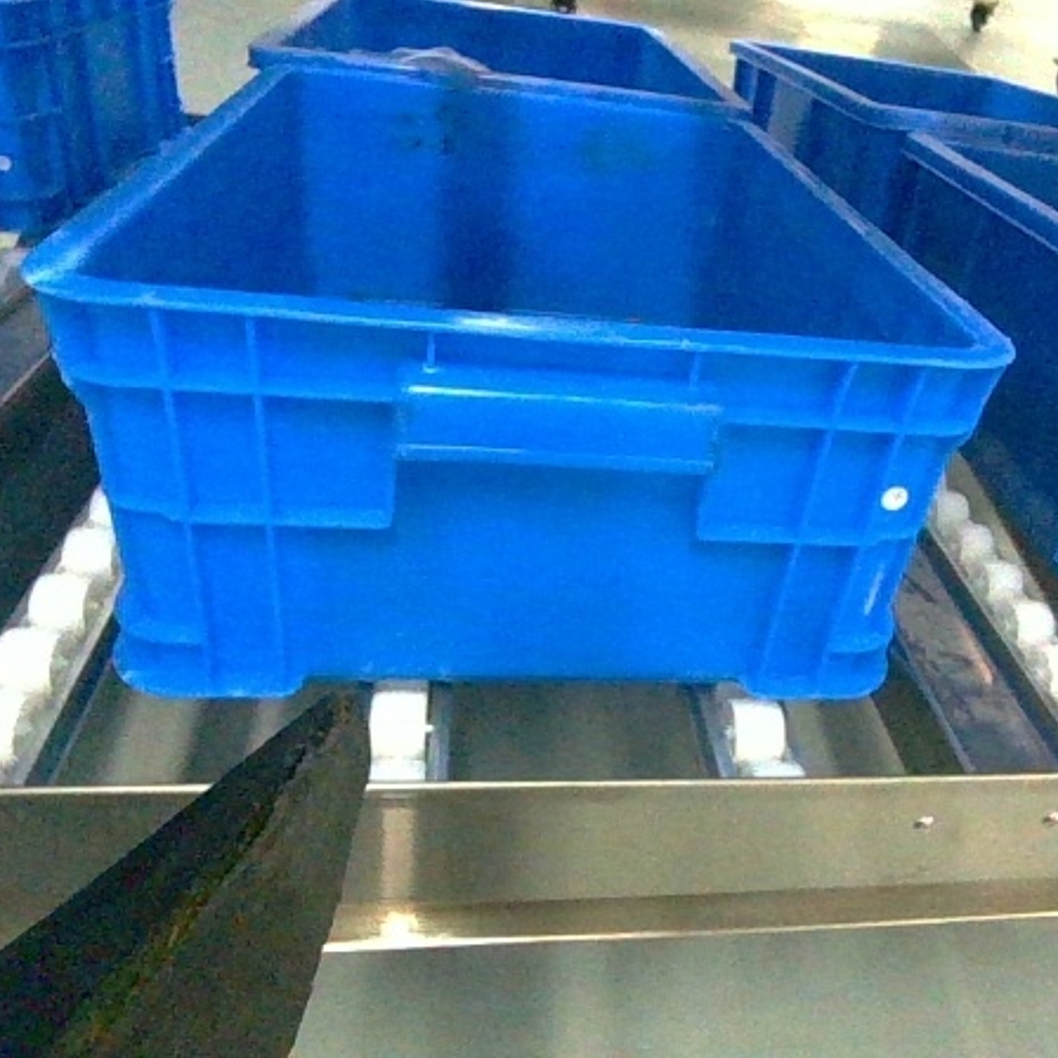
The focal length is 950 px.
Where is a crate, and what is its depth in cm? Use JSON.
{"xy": [504, 371], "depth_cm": 29.7}
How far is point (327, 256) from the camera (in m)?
0.674
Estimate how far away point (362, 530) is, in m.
0.326
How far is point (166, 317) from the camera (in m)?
0.274
